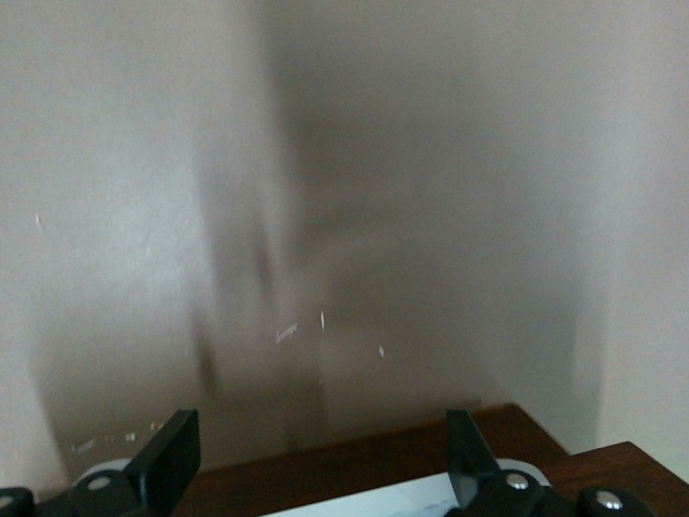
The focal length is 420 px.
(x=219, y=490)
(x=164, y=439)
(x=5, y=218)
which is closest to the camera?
(x=164, y=439)

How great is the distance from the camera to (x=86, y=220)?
23.0 cm

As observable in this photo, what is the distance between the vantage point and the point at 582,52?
0.260m

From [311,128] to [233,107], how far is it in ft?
0.147

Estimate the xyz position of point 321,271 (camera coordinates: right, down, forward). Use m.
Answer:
(-0.017, 0.006, 0.262)

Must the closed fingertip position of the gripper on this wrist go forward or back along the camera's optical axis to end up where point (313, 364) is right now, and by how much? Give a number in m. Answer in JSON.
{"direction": "forward", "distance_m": 0.112}

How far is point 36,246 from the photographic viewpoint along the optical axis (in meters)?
0.228

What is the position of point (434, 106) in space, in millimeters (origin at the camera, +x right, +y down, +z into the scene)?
(52, -95, 251)

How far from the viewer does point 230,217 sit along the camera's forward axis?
0.244 meters

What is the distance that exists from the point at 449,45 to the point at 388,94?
4.6 centimetres

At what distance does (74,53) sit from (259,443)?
0.828 feet

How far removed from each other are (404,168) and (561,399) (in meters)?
0.219

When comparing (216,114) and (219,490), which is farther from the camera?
(219,490)

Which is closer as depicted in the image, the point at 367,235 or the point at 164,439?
the point at 164,439

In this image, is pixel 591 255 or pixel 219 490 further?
pixel 591 255

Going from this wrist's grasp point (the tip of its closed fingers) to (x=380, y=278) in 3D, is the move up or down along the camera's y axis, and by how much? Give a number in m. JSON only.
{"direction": "up", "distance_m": 0.052}

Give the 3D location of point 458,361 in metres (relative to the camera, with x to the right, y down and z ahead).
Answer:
(0.078, 0.070, 0.296)

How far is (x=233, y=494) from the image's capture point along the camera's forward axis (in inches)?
9.73

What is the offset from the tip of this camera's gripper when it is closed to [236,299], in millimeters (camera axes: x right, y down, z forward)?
(-58, -40, 92)

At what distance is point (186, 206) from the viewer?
238mm

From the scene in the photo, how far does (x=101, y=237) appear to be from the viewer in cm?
23.3

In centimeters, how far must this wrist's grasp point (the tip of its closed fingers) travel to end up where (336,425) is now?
13.5

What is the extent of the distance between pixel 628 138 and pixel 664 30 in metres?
0.067

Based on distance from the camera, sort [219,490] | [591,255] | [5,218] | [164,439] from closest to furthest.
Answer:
[164,439] < [5,218] < [219,490] < [591,255]

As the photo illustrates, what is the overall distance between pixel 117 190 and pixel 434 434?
0.251 meters

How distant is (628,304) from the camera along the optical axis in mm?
312

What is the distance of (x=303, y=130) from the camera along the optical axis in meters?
0.241
